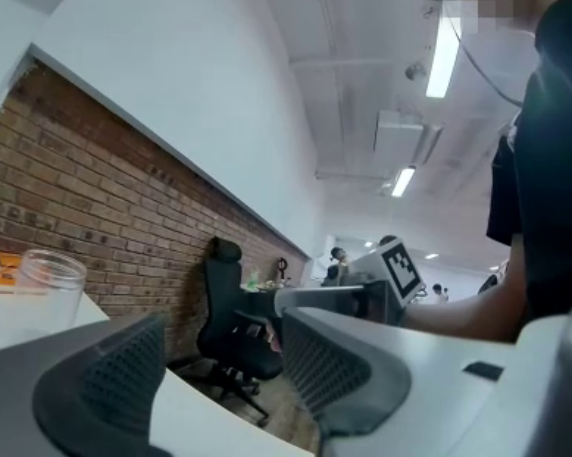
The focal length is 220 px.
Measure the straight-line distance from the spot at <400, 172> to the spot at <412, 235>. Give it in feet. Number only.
6.4
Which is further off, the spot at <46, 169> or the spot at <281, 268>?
spot at <281, 268>
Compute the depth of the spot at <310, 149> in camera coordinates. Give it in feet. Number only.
10.6
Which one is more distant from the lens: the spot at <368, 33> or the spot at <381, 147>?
spot at <381, 147>
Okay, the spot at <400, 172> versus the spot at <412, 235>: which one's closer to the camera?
spot at <400, 172>
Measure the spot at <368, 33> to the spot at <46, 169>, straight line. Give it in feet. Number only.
8.5
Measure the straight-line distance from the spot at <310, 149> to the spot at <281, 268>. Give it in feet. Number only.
5.8
